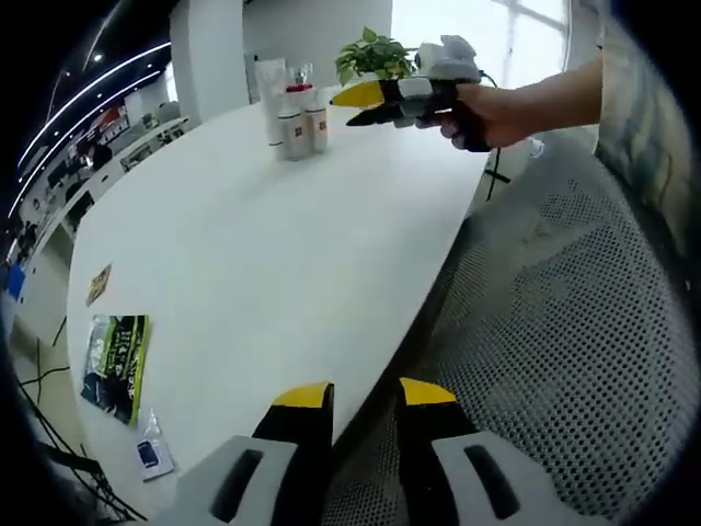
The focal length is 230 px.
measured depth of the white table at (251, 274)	197 mm
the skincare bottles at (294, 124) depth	291 mm
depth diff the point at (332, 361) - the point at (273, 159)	-195 mm
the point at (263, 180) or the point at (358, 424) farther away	the point at (263, 180)
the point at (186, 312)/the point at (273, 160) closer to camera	the point at (186, 312)
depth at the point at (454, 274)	211 mm
